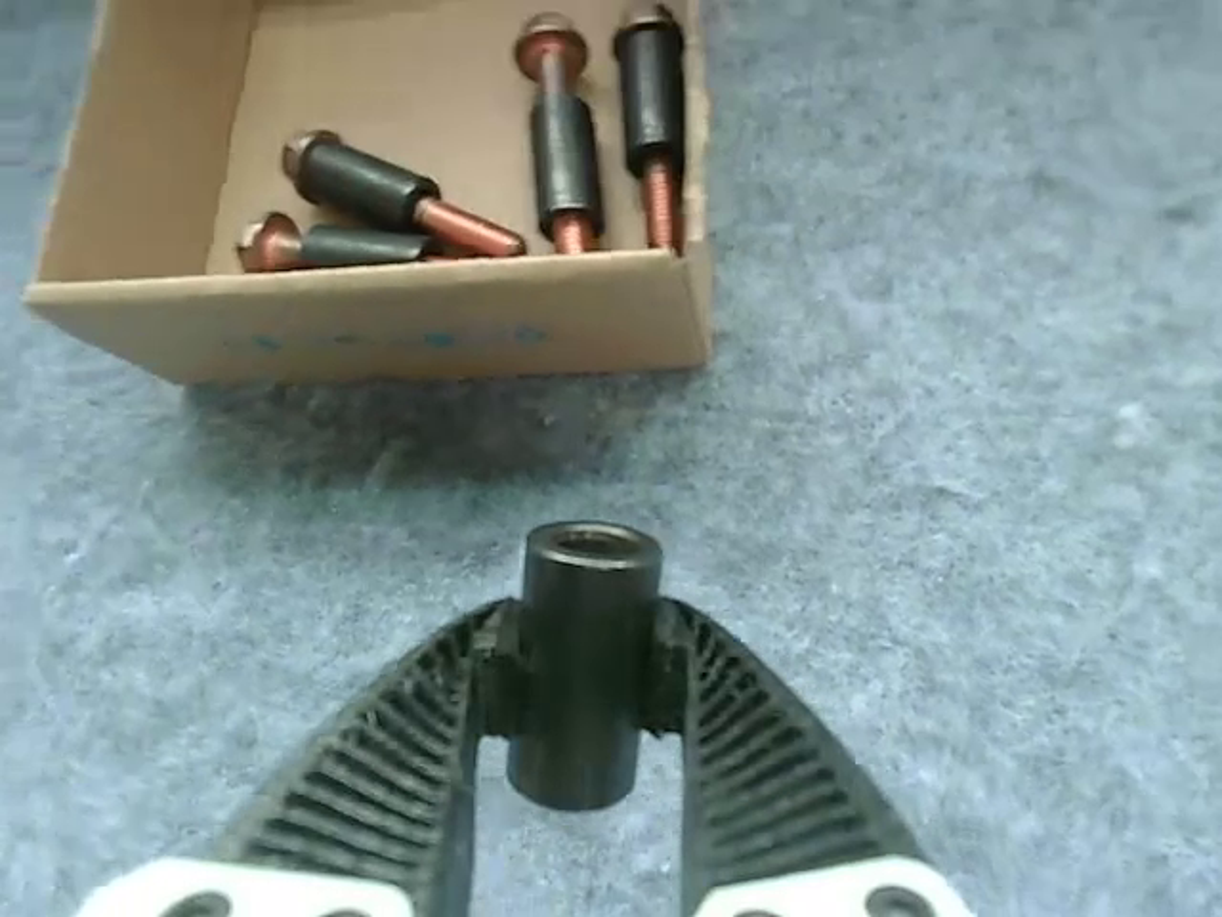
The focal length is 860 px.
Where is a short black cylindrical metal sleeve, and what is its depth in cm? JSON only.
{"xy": [592, 572], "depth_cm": 10.9}
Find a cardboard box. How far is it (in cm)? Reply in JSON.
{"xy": [197, 94], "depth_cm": 25.4}
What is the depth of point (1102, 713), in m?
0.172
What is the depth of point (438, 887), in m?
0.077
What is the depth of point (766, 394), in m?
0.207
